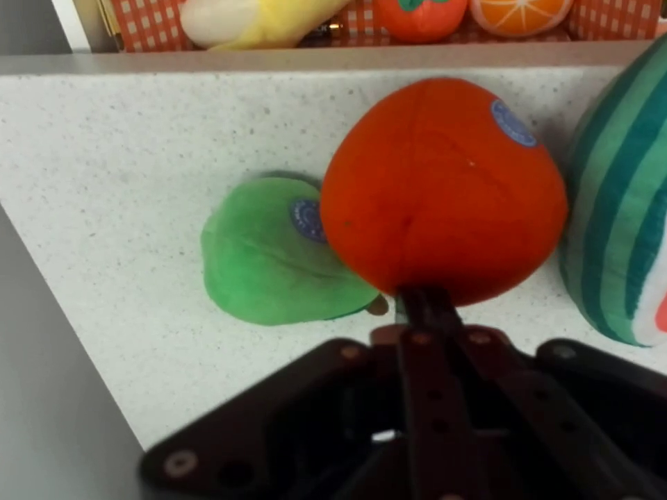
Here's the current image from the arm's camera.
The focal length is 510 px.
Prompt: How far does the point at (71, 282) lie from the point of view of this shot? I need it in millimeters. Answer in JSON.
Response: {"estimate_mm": 326}

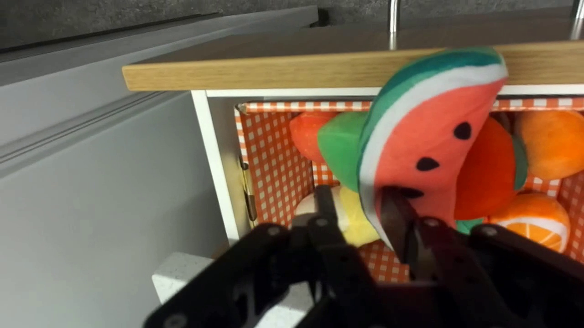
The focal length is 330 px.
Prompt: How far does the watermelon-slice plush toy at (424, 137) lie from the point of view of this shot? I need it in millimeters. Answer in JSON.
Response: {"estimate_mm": 135}

